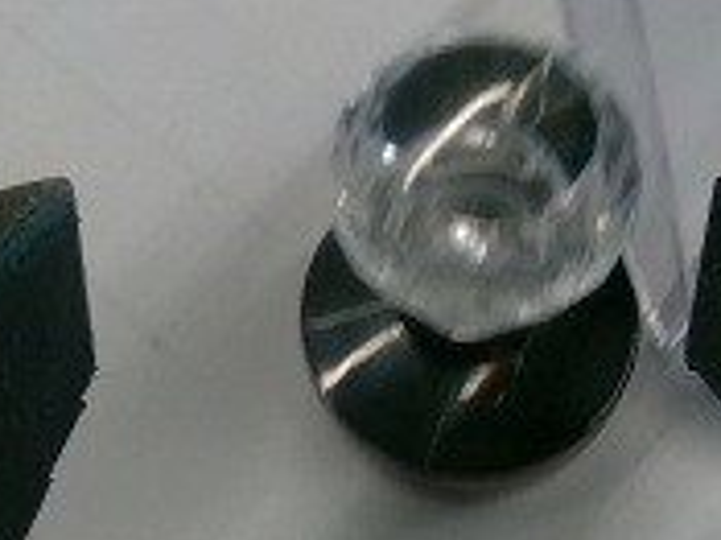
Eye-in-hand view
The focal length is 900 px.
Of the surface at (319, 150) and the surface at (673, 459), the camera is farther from the surface at (319, 150).
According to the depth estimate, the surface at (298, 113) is 0.182 m from the camera.
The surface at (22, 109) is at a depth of 0.189 m.
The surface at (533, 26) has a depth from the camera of 0.186 m.
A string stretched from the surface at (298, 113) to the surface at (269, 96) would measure 0.007 m.
